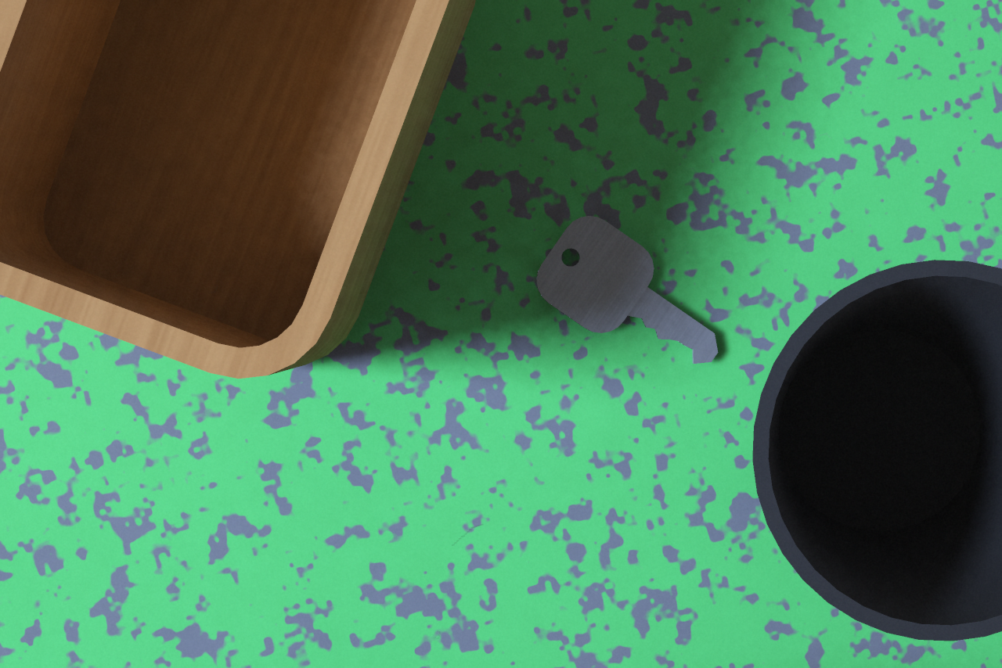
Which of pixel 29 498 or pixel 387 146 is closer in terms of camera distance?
pixel 387 146

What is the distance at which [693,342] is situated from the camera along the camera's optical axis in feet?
1.692

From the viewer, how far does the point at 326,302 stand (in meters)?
0.434

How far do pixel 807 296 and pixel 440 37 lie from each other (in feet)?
0.386

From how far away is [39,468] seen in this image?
51.9cm

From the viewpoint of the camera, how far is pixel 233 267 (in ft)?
1.691

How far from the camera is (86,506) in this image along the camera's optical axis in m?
0.519

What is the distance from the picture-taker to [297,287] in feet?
1.692

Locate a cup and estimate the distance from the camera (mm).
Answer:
(892, 450), 515 mm

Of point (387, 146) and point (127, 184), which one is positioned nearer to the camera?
point (387, 146)

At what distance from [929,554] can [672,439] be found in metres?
0.063

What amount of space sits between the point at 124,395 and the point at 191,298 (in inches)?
1.04

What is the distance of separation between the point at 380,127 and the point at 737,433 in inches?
5.06

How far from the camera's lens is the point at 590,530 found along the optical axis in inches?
20.44

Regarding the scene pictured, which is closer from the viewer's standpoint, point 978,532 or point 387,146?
point 387,146

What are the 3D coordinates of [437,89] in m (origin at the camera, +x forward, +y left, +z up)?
(0.499, 0.013, 0.052)

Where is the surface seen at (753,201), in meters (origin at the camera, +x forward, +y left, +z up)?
(0.518, -0.056, 0.029)

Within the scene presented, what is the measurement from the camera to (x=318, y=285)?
0.434 meters
